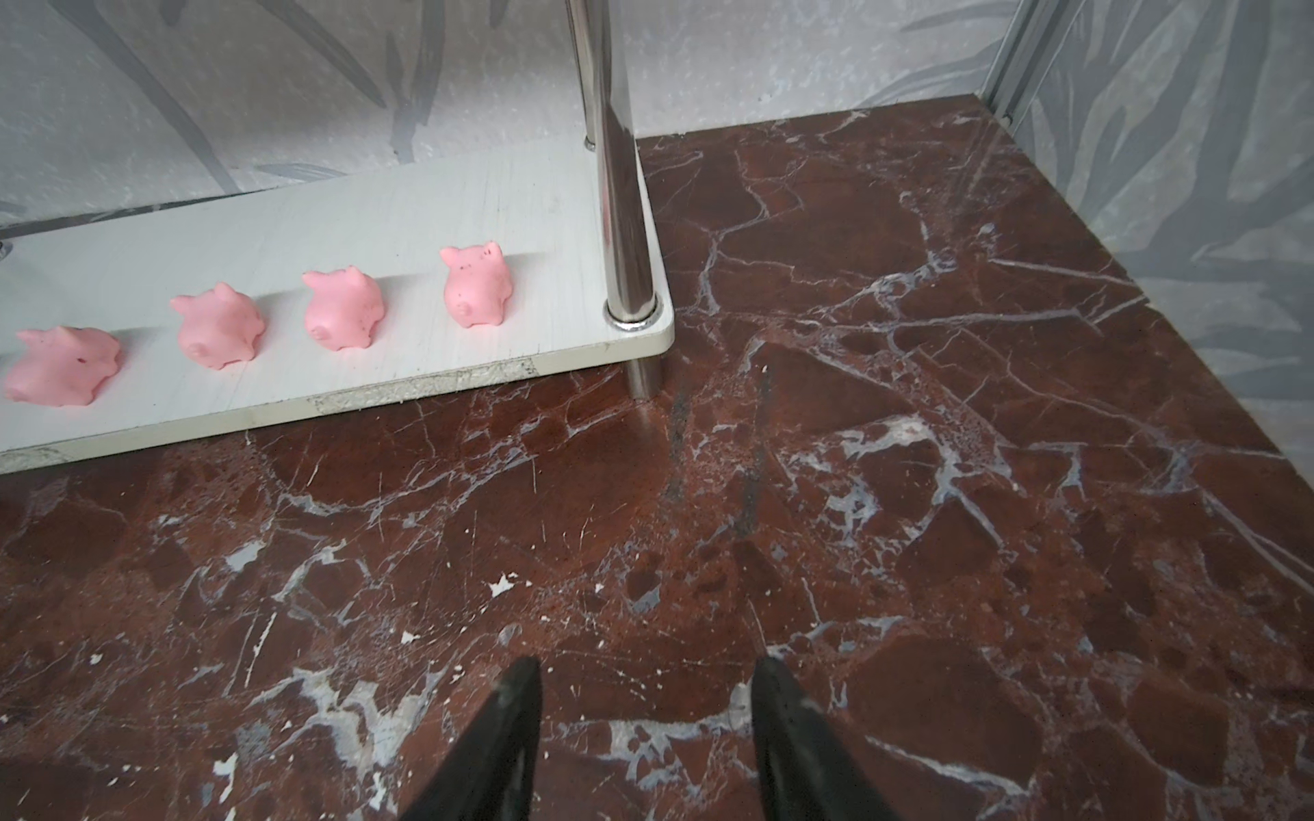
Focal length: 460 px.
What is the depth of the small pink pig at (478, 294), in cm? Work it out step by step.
True span ≈ 3.8 cm
Opposite edges: (474, 246), (481, 323)
Span in the image = √((481 − 474)² + (323 − 246)²) = 77 px
Depth = focal length × true span ÷ span in the image = 460 × 3.8 ÷ 77 = 22.7 cm
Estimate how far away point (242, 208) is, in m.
0.338
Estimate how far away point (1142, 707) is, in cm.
18.9
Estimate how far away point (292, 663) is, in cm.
23.3
